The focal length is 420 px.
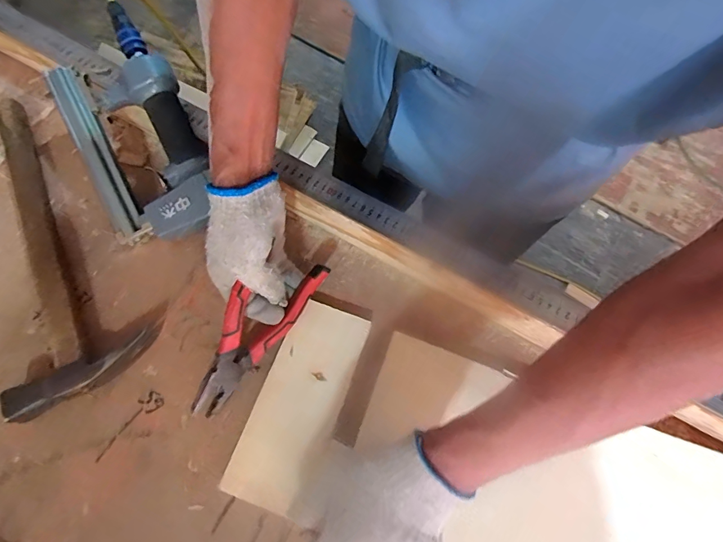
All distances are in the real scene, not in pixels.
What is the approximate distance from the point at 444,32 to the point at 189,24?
1.676 metres

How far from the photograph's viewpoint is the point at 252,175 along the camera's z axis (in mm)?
370

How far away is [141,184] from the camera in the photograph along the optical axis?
0.516 m

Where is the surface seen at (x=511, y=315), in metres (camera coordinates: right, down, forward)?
(0.158, 0.047, 0.443)

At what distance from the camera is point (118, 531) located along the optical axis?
15.16 inches

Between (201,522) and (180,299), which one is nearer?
(201,522)

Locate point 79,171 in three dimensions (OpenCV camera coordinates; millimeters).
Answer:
(-352, -124, 511)

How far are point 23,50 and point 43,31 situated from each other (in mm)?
36

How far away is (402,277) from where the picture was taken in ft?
1.563

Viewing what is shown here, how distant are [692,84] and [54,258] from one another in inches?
22.26

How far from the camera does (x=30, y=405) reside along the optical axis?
0.393m

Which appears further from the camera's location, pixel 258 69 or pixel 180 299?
pixel 180 299

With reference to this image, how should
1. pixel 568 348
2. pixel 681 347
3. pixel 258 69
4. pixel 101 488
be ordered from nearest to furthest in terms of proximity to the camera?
pixel 681 347 < pixel 568 348 < pixel 258 69 < pixel 101 488

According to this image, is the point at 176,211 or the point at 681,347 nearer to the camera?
the point at 681,347

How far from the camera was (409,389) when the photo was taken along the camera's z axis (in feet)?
1.402

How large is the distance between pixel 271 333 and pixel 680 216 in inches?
60.70

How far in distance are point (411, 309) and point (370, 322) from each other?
0.164 ft

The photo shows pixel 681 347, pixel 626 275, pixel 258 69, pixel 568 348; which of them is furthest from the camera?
pixel 626 275

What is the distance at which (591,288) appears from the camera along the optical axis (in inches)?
52.09

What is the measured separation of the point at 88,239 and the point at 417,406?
0.421 m

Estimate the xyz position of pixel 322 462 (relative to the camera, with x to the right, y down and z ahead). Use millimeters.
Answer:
(-38, 181, 391)

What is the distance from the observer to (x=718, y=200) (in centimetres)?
139.5

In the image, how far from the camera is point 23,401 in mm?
392
